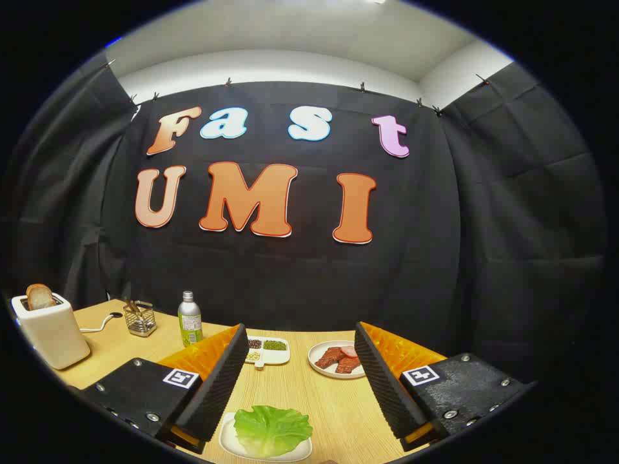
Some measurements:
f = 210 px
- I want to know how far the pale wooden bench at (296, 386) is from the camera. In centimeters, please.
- 34.2 centimeters
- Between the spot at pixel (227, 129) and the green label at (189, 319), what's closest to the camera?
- the green label at (189, 319)
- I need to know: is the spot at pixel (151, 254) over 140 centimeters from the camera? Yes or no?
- no
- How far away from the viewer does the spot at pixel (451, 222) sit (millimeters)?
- 813 millimeters
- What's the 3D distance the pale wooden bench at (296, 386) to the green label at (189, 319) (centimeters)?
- 32.3 centimeters
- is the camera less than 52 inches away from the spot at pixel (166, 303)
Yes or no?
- yes
